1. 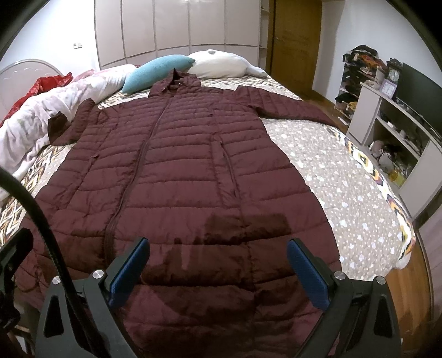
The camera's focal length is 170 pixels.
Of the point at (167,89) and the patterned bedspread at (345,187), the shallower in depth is the patterned bedspread at (345,187).
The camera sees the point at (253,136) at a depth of 294 millimetres.
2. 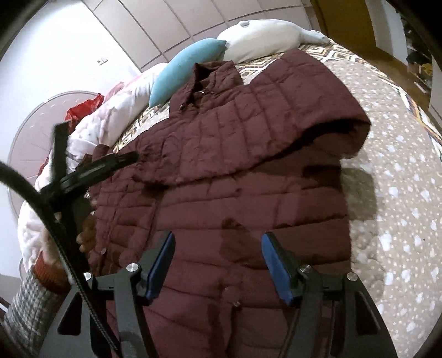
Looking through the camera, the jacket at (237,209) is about 169 millimetres away.
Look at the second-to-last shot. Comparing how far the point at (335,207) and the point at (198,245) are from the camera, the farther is the point at (335,207).
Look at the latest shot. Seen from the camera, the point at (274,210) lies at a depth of 149 millimetres.
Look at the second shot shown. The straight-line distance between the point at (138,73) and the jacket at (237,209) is 2440 millimetres.
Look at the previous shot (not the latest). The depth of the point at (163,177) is 232 millimetres.
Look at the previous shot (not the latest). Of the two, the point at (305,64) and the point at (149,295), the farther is the point at (305,64).
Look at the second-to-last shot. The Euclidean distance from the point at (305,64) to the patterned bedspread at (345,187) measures 3148 millimetres.
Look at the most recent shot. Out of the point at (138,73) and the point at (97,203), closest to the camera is the point at (97,203).
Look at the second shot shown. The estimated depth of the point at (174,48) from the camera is 1392 millimetres.
